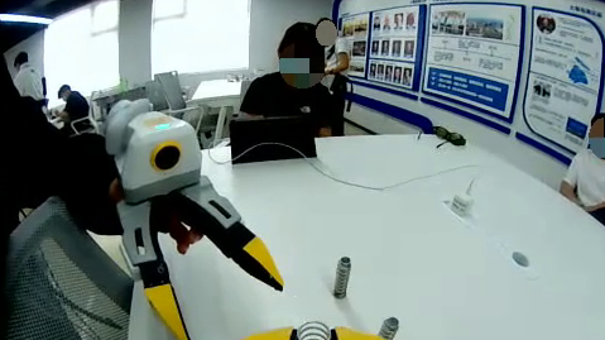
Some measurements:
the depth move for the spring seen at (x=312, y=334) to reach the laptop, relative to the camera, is farther
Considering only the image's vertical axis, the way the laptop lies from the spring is up.
